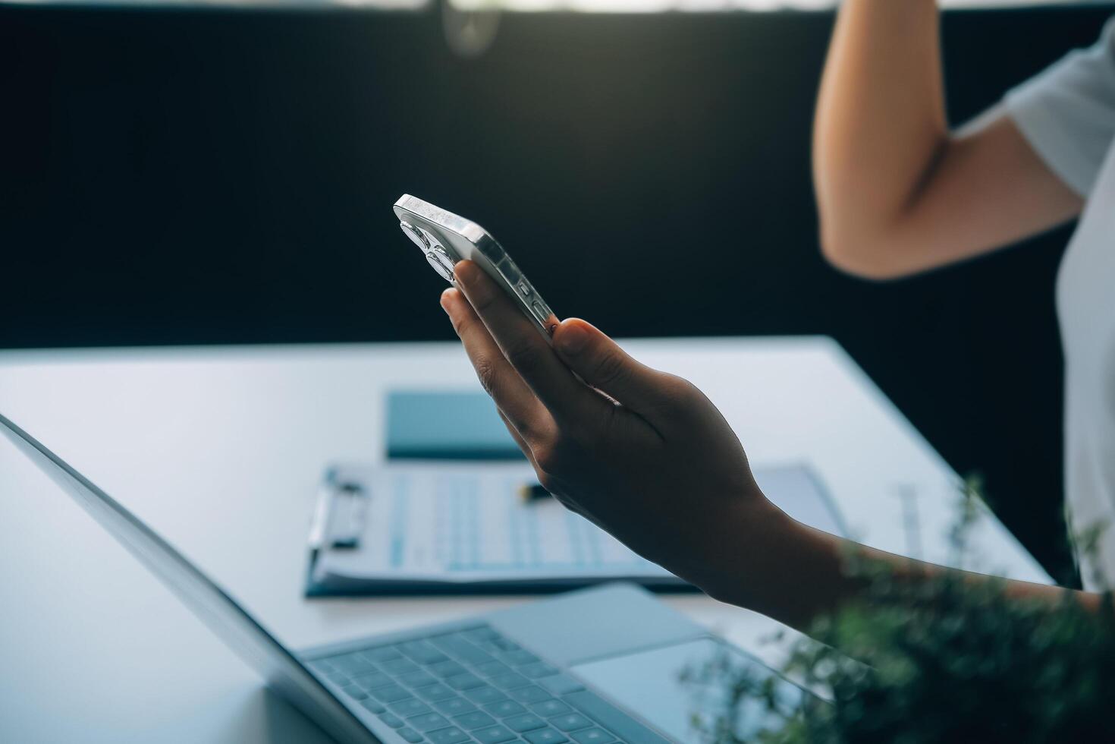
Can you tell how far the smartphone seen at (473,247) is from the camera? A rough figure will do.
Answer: Approx. 78 centimeters.
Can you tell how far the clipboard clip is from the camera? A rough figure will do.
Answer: Approx. 106 centimeters.
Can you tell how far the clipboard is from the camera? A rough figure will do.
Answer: Approx. 107 centimeters.
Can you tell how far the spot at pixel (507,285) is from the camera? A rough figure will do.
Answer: Approx. 79 centimeters.
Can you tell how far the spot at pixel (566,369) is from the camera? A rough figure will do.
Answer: Approx. 80 centimeters.
